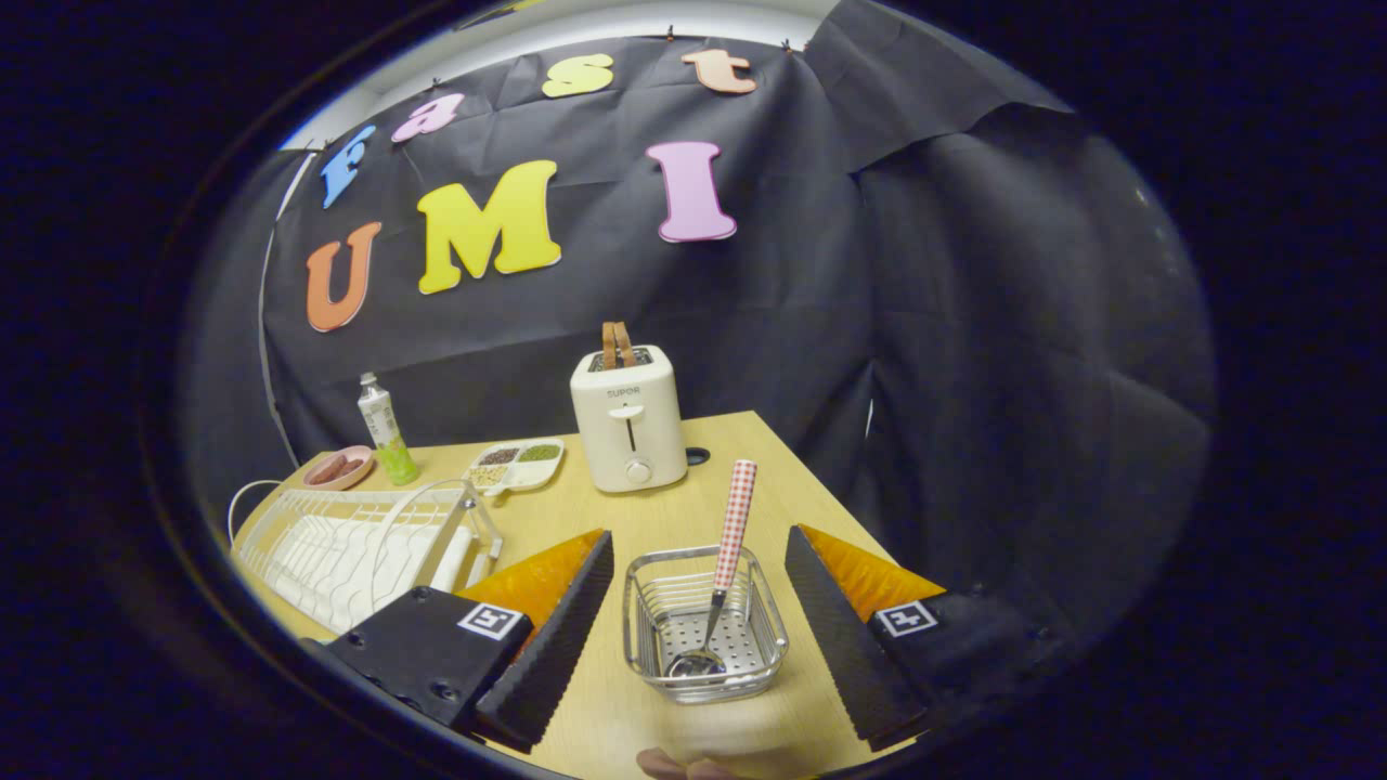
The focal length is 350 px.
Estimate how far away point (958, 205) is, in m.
0.38
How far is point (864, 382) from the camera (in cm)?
79.2
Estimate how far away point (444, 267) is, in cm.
53.5
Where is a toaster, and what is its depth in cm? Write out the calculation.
Pixel: (623, 397)
Endpoints: (578, 427), (679, 411)
Apparent size = sqrt((679 - 578)^2 + (427 - 411)^2) = 102 px
Real size: about 12.1 cm
Depth = focal length * real size / apparent size = 350 * 12.1 / 102 = 41.5 cm
